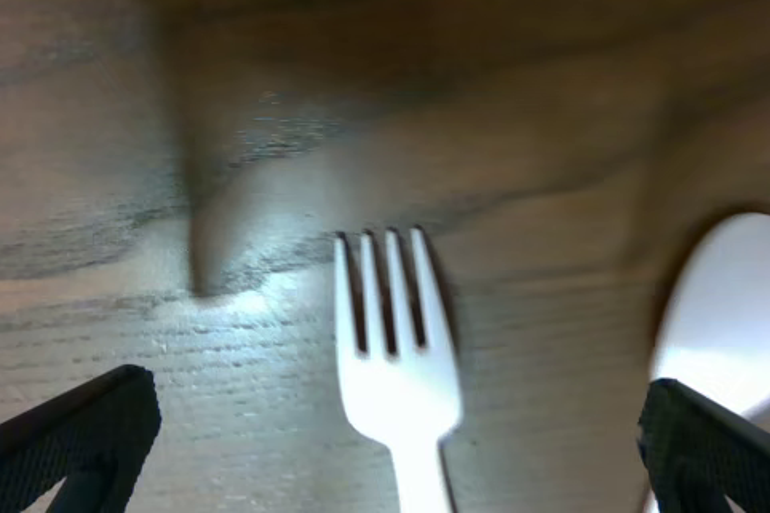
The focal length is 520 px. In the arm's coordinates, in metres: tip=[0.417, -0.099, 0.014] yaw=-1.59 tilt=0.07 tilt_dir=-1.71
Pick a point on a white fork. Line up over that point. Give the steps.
White fork: pixel (401, 387)
Where the gripper would land: (388, 346)
Error right in the picture ~ 0.003 m
Error up in the picture ~ -0.011 m
Picture right, in the arm's axes = (cos(yaw), sin(yaw)) = (cos(-1.59), sin(-1.59)) = (-0.019, -1.000)
Picture up, in the arm's axes = (-sin(yaw), cos(yaw)) = (1.000, -0.019)
Move = error right * picture right + error up * picture up = 0.003 * (-0.019, -1.000) + (-0.011) * (1.000, -0.019) = (-0.011, -0.003) m
Target = tip + move = (0.417, -0.099) + (-0.011, -0.003) = (0.406, -0.102) m
Distance to move = sqrt((-0.011)**2 + (-0.003)**2) = 0.011 m
Lined up to begin with (within 0.02 m)? 0.011 < 0.02, so yes
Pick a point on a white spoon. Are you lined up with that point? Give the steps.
White spoon: pixel (742, 334)
Where the gripper would land: (388, 346)
Error right in the picture ~ 0.080 m
Error up in the picture ~ 0.000 m
Picture right, in the arm's axes = (cos(yaw), sin(yaw)) = (cos(-1.59), sin(-1.59)) = (-0.019, -1.000)
Picture up, in the arm's axes = (-sin(yaw), cos(yaw)) = (1.000, -0.019)
Move = error right * picture right + error up * picture up = 0.080 * (-0.019, -1.000) + 0.000 * (1.000, -0.019) = (-0.002, -0.080) m
Target = tip + move = (0.417, -0.099) + (-0.002, -0.080) = (0.415, -0.179) m
Distance to move = sqrt((-0.002)**2 + (-0.080)**2) = 0.080 m
Lined up (within 0.02 m)? 0.080 >= 0.02, so no
